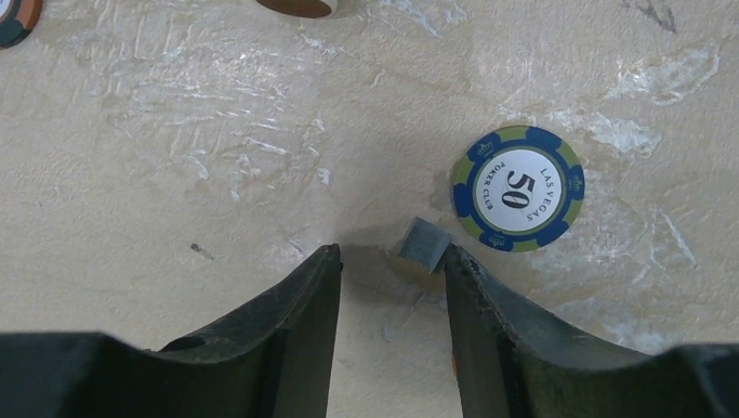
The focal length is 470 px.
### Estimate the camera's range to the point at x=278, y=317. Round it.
9 cm, roughly.

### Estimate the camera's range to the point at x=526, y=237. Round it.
15 cm, roughly.

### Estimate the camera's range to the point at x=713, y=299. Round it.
15 cm, roughly.

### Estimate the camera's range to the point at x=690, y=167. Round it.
14 cm, roughly.

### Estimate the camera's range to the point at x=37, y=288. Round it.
17 cm, roughly.

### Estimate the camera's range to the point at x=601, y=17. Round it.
13 cm, roughly.

